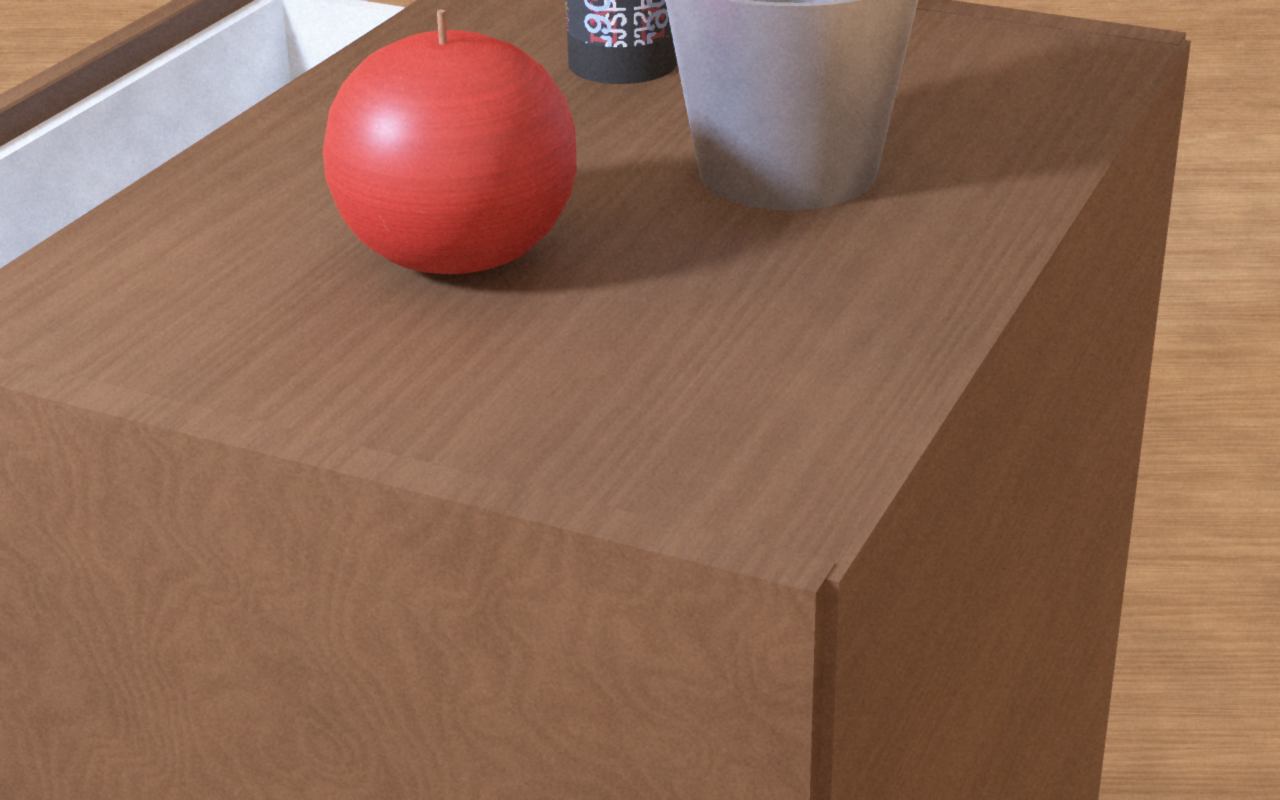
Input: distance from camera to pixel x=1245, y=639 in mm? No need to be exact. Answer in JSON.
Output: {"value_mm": 1282}
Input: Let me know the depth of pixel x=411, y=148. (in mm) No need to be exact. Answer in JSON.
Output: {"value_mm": 623}
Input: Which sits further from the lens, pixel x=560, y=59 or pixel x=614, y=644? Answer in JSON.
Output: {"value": "pixel x=560, y=59"}
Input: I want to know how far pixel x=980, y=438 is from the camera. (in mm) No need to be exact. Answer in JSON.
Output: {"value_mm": 633}
